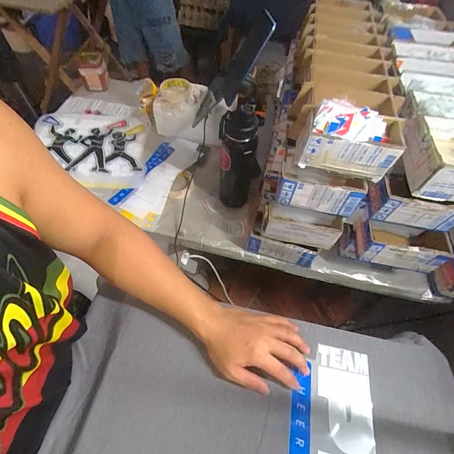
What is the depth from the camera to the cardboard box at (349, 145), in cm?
47.7
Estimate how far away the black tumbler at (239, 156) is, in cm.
62.8
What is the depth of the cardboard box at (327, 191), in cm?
52.9
